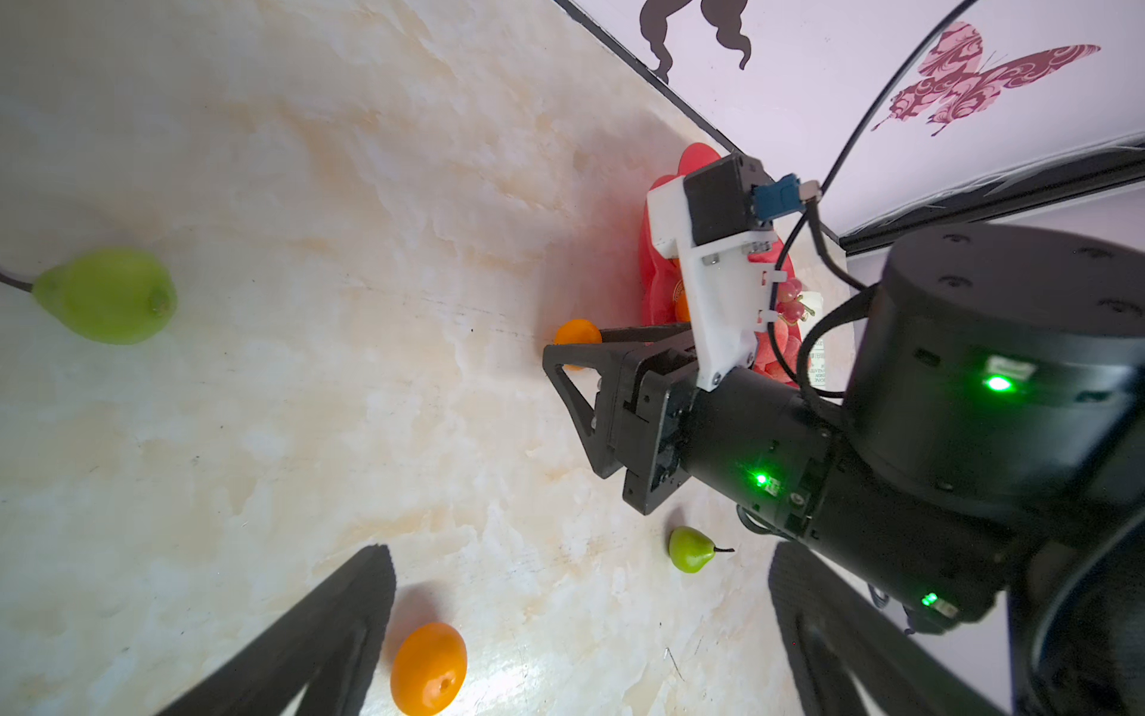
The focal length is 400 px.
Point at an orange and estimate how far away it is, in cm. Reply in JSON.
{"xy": [427, 677], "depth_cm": 17.5}
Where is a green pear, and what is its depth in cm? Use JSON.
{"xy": [109, 294], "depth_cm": 12.8}
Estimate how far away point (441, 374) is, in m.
0.223
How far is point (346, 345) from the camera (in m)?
0.194
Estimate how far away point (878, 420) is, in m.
0.124
